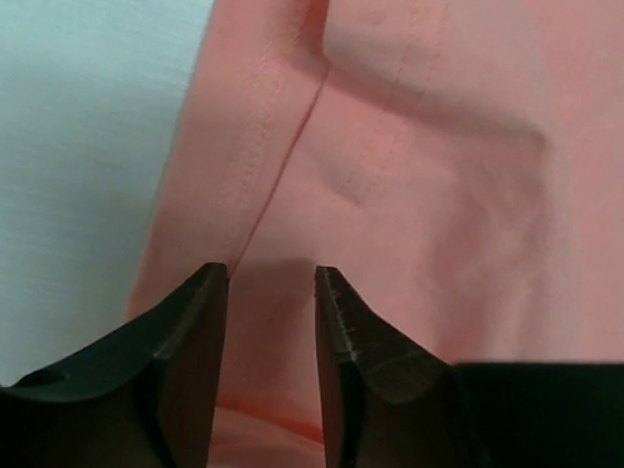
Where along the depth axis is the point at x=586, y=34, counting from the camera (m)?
Measured from the camera, the point at x=586, y=34 is 0.157 m away.
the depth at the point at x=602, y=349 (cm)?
The range from the camera to the point at x=602, y=349 is 19.5 cm.
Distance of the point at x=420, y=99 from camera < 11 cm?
No
